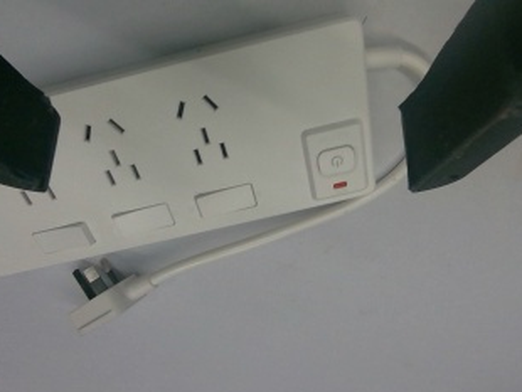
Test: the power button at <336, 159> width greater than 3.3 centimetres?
no
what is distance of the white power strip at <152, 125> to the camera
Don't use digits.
seventeen centimetres
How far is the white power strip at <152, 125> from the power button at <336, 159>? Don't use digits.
nine centimetres
